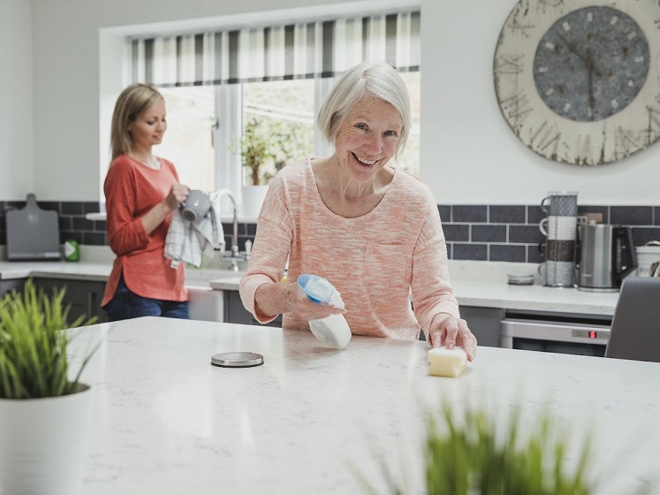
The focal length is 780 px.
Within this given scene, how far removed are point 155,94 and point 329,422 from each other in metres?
2.32

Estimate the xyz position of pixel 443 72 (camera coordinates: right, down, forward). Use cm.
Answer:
(52, -80, 357)

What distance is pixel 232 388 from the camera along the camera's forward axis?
4.14 feet

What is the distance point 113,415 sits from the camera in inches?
43.3

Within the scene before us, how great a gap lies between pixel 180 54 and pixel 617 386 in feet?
12.1

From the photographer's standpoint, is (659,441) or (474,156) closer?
(659,441)

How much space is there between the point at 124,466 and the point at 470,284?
2651 millimetres

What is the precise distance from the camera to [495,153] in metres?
3.48

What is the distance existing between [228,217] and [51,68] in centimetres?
157

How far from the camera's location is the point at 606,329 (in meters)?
2.72

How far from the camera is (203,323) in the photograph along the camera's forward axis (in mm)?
1926

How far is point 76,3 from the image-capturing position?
4.57 m

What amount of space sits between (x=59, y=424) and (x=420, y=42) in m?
3.37

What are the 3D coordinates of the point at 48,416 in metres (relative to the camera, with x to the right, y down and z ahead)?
(-0.26, 0.16, 0.71)

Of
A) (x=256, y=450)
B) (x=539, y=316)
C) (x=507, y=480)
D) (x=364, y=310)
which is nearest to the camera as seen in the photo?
(x=507, y=480)

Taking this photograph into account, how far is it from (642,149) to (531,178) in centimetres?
46

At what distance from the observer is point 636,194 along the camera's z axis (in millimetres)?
3240

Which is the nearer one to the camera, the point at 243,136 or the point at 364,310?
the point at 364,310

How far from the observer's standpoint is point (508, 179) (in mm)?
3471

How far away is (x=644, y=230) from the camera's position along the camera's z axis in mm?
3231

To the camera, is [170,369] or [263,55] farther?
[263,55]

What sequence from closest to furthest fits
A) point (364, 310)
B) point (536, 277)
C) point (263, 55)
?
point (364, 310)
point (536, 277)
point (263, 55)

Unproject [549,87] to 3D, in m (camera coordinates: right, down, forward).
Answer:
(0.94, -0.68, 3.35)
